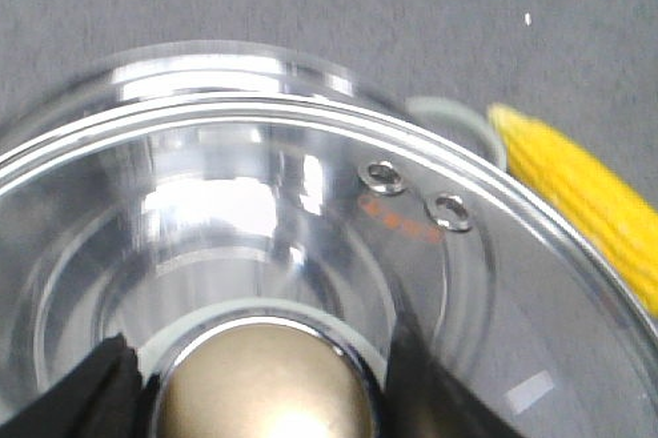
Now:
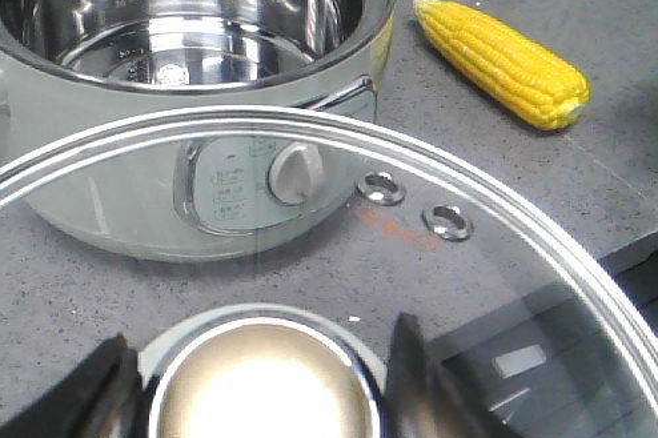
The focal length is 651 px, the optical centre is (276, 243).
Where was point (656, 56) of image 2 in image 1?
out of view
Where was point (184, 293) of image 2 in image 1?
out of view
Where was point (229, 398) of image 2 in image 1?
moved
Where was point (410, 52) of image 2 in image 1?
hidden
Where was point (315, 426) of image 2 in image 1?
moved
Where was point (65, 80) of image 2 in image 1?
out of view
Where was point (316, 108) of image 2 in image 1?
out of view
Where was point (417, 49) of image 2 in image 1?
hidden
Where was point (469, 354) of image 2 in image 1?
out of view
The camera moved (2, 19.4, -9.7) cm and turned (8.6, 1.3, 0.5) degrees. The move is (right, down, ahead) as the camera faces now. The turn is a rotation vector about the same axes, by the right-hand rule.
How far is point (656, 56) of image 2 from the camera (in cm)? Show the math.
In image 1: out of view, so can't triangulate
Depth by eye ≈ 59.6 cm
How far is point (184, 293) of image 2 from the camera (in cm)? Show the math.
In image 1: out of view, so can't triangulate
Depth by eye ≈ 38.4 cm
